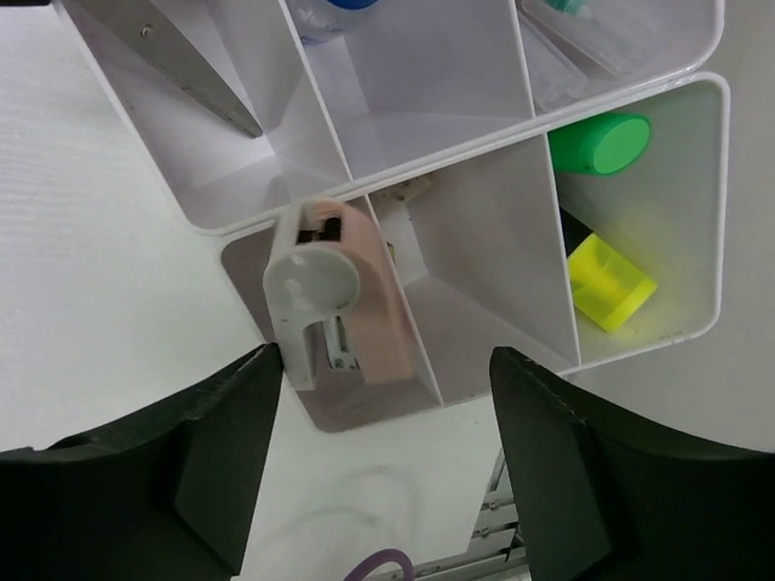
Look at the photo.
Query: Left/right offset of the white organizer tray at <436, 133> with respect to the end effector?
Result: right: 1.6 cm
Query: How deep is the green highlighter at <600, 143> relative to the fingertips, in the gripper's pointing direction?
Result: approximately 3.4 cm
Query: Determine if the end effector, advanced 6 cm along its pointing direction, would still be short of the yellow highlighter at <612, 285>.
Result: no
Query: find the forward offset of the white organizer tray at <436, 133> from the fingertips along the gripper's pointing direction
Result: approximately 5.3 cm
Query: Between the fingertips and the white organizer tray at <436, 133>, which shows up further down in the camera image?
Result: the fingertips
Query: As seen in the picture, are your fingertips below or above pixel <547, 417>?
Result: above
